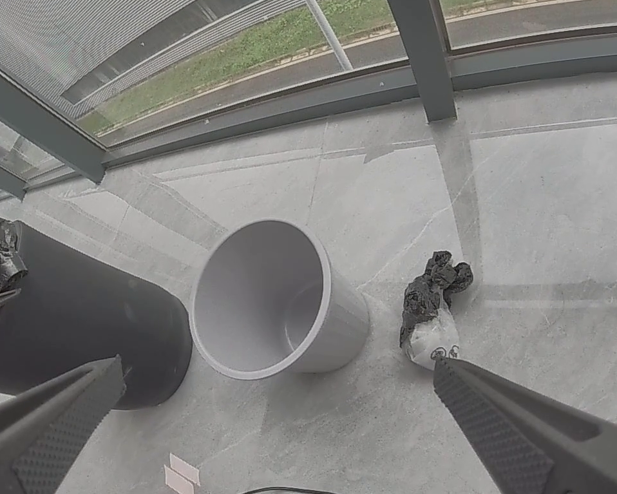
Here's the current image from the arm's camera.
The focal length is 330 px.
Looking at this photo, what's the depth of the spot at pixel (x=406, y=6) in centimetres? 45.0
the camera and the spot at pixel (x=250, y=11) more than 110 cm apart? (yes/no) no
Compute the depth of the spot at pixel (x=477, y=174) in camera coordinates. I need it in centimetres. 60.3
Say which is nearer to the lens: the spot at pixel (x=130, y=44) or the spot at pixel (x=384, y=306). spot at pixel (x=384, y=306)
